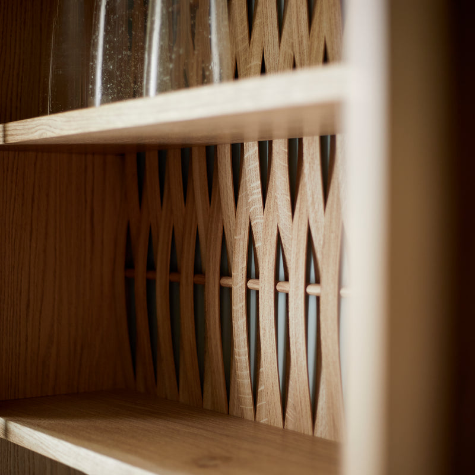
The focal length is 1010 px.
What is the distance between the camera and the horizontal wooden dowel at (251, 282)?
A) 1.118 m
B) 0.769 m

A) 1.118 m

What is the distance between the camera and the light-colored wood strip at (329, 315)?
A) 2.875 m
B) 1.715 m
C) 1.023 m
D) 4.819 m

C) 1.023 m

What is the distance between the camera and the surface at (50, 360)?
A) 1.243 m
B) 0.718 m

A) 1.243 m

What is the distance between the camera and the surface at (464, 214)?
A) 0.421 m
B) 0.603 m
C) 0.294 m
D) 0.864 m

D) 0.864 m

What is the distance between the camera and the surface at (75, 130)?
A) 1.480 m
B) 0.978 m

B) 0.978 m

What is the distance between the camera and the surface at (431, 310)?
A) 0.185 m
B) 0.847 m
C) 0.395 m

B) 0.847 m

